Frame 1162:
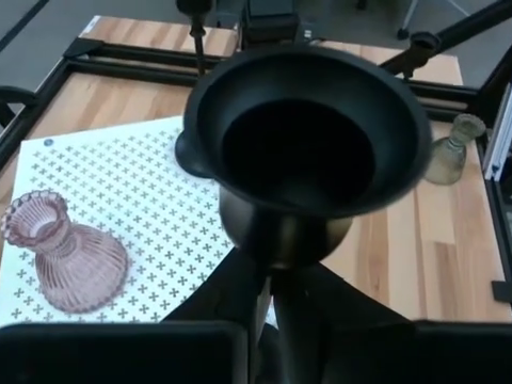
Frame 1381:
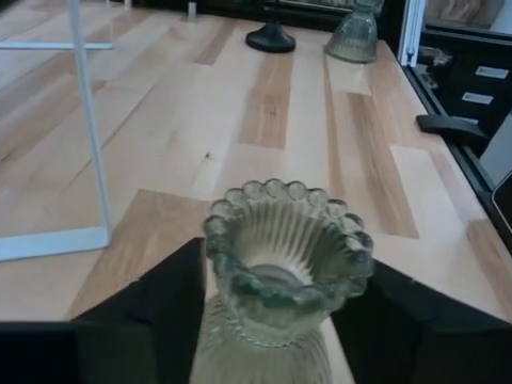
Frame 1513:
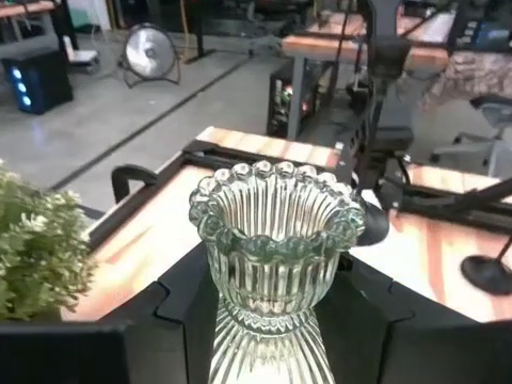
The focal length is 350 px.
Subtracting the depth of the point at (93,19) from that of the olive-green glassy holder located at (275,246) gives -417.4 centimetres.
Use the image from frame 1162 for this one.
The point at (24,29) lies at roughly 220.7 centimetres from the camera.
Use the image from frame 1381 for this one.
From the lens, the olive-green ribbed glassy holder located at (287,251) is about 10.4 centimetres away.
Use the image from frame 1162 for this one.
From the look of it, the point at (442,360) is 3.7 centimetres from the camera.
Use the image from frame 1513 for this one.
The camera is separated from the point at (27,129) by 287.0 centimetres.
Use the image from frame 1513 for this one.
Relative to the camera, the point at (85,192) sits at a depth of 213.7 centimetres.
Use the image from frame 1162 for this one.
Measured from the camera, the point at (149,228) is 31.2 centimetres away.
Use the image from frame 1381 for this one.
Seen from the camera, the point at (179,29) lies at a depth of 52.8 centimetres.
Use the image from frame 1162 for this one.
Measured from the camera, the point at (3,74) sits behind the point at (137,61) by 128.7 centimetres.
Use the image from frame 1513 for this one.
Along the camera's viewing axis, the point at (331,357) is 8.6 centimetres out.
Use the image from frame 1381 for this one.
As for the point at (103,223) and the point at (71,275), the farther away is the point at (103,223).
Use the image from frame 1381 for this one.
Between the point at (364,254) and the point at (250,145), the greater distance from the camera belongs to the point at (250,145).
